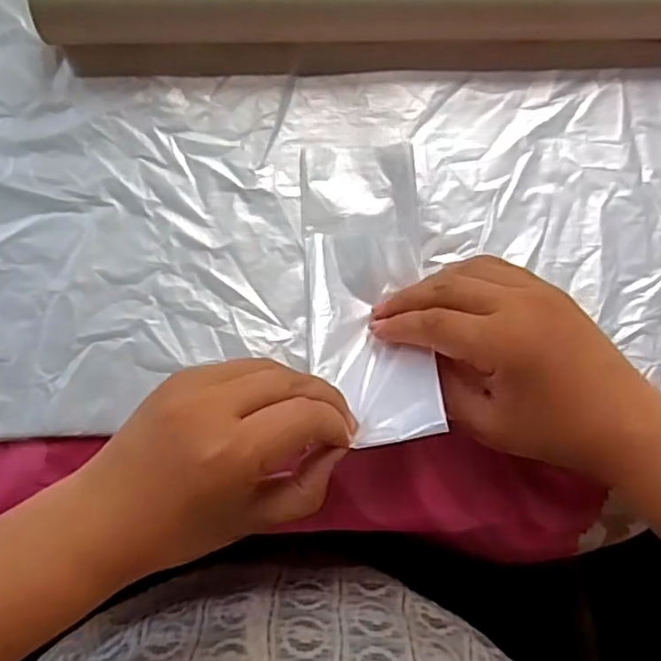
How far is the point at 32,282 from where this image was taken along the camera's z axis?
329 millimetres

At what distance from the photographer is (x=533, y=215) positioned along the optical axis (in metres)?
0.34

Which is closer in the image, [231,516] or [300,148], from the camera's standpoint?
[231,516]

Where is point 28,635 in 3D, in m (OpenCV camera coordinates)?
(-0.116, 0.117, 0.252)

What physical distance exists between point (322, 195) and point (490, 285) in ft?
0.34

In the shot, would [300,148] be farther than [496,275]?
Yes

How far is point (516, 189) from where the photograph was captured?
1.136ft

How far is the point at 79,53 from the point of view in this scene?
1.126ft

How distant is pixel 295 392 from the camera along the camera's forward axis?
25.4 centimetres

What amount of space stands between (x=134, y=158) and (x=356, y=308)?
142mm

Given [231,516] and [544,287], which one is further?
[544,287]

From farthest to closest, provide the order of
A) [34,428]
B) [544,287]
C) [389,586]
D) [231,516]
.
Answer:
[389,586] → [34,428] → [544,287] → [231,516]

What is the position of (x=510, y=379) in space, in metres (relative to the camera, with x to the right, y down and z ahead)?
(0.077, 0.021, 0.272)

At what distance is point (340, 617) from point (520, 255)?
216 millimetres

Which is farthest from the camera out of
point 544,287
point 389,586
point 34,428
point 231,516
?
point 389,586

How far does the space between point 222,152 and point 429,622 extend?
0.28 metres

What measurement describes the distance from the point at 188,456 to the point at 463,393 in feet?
0.43

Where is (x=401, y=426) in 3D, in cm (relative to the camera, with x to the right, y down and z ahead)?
(3.1, 4.2, 28.0)

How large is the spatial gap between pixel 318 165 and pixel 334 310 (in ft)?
0.26

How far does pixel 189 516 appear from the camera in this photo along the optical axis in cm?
24.1

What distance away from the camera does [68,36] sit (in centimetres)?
31.8

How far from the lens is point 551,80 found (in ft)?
1.16

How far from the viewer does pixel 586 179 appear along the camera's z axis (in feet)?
1.14
